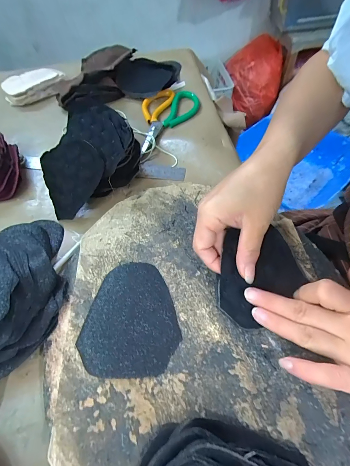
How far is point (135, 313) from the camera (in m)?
0.235
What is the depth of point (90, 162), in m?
0.294
